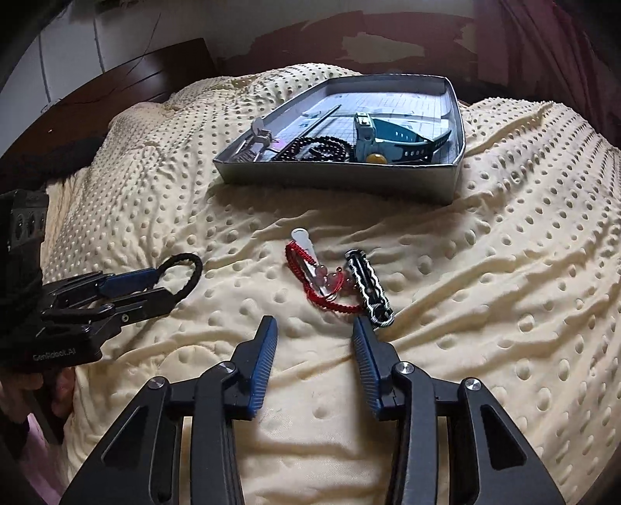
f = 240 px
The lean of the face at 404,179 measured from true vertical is 14°.
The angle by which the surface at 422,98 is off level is 10°.
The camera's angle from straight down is 47°.
